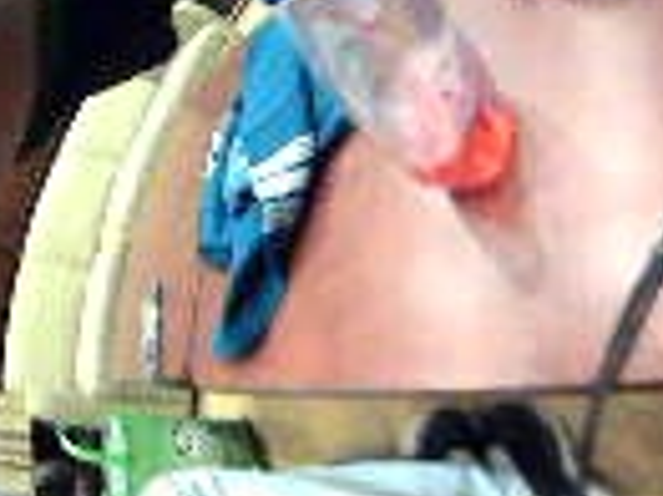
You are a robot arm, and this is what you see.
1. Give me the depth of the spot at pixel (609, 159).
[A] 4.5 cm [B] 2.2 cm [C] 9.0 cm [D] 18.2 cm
[D]
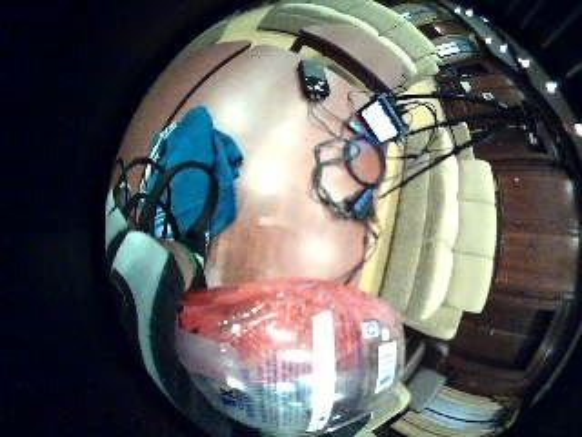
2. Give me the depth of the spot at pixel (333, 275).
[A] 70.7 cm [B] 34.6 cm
[B]
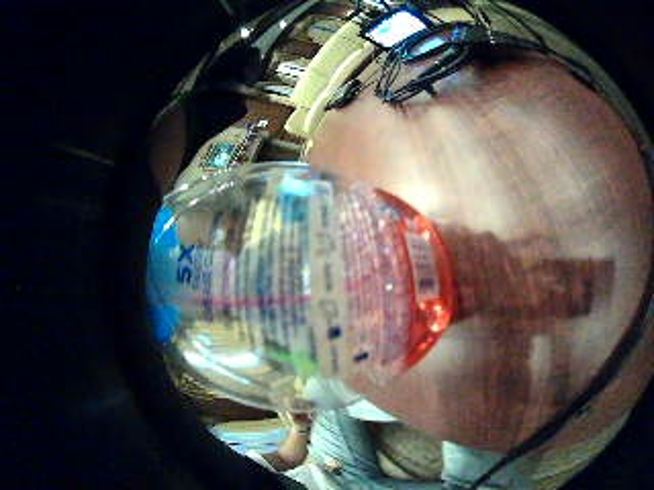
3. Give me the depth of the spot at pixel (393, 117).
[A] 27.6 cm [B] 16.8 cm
[B]
